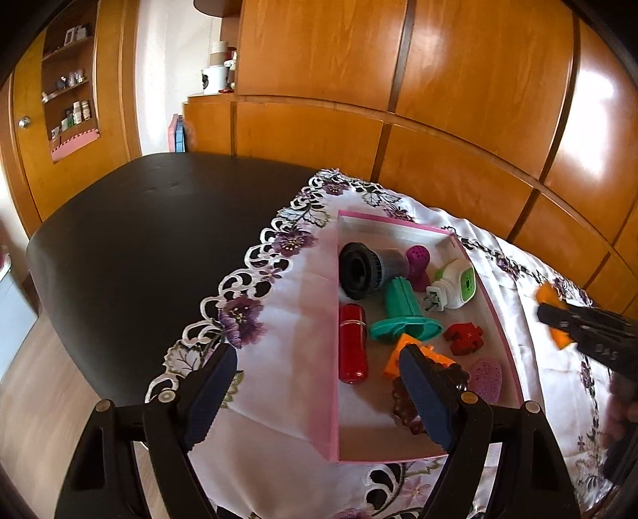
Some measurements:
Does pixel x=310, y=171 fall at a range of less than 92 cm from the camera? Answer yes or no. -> yes
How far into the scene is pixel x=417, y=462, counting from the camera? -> around 14.8 cm
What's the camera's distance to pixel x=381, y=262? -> around 23.7 cm
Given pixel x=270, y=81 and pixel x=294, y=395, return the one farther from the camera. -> pixel x=270, y=81
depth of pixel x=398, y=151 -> around 46.2 cm
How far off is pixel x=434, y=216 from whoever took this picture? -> around 43.0 cm
